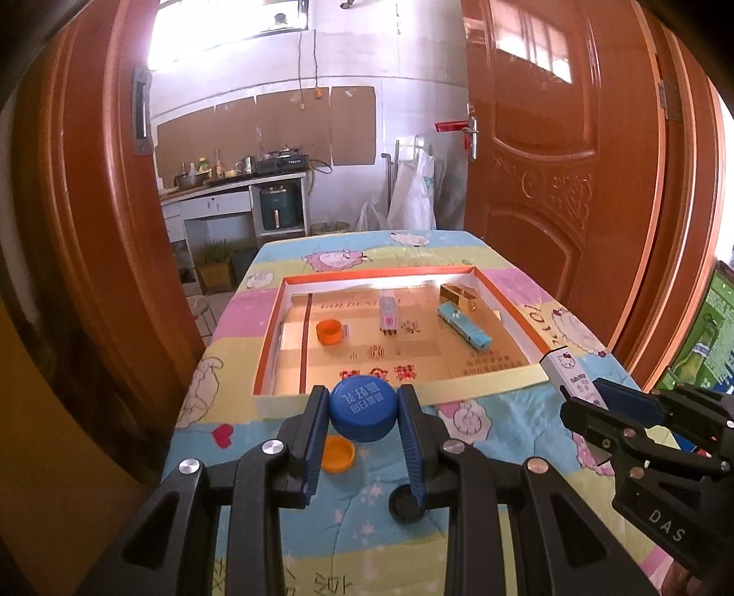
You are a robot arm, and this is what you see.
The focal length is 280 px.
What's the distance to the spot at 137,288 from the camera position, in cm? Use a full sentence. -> The spot at 137,288 appears at a camera distance of 19.6 centimeters.
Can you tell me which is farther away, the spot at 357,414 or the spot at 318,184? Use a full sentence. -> Comparing the spot at 318,184 and the spot at 357,414, the more distant object is the spot at 318,184.
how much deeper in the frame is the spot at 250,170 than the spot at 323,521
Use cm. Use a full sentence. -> The depth gap between the spot at 323,521 and the farther spot at 250,170 is 157.8 centimeters.
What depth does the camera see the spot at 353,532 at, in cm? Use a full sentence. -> The spot at 353,532 appears at a camera distance of 15.3 centimeters.
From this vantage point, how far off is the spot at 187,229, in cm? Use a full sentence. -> The range from the camera to the spot at 187,229 is 154.5 centimeters.
